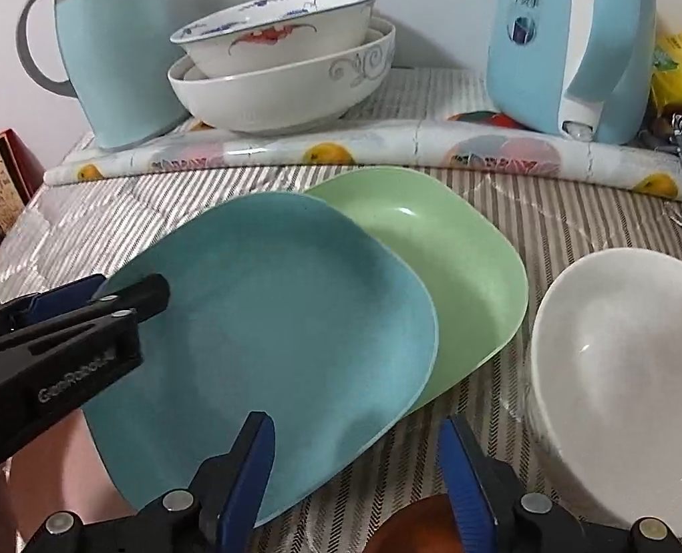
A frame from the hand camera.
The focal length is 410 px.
Question: The point at (64,523) and the point at (87,297): which is further from the camera? Answer in a sentence.
Answer: It's the point at (87,297).

Question: Check whether the camera can see a blue plate.
Answer: yes

Question: Tell which is farther away: the point at (611,299) or the point at (611,131). Tell me briefly.
Answer: The point at (611,131), I'd say.

Question: How far back from the lens is the green plate? Tell me briefly. It may not be in the frame, in which case answer "not visible".
Answer: 23 cm.

